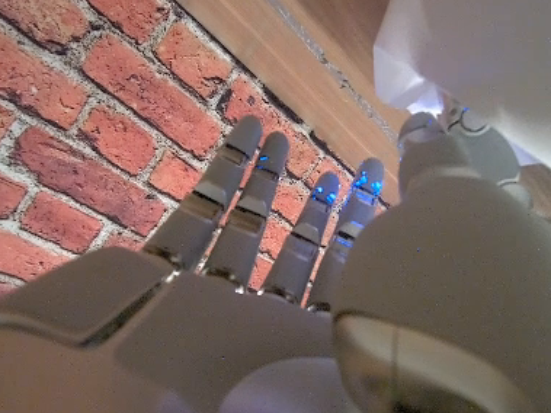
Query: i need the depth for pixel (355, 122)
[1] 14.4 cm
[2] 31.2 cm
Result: 2
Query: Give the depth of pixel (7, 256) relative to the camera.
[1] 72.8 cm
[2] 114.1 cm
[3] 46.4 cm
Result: 3
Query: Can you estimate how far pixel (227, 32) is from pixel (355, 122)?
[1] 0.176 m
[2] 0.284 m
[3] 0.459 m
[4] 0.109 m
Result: 1
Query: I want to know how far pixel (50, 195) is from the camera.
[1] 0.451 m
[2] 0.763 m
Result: 1
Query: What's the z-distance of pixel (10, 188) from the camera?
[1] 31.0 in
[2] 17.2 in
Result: 2
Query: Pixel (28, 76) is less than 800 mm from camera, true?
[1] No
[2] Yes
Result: 2
